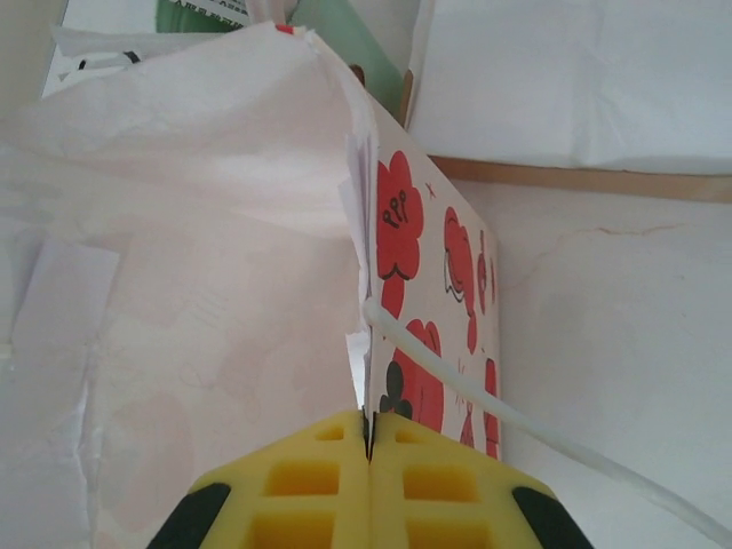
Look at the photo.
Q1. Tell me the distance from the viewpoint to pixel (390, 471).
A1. 68mm

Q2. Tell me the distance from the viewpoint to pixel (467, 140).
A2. 290mm

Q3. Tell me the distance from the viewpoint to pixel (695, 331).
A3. 275mm

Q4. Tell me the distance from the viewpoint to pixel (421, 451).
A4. 74mm

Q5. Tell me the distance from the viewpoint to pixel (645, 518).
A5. 277mm

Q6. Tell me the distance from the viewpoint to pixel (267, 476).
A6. 68mm

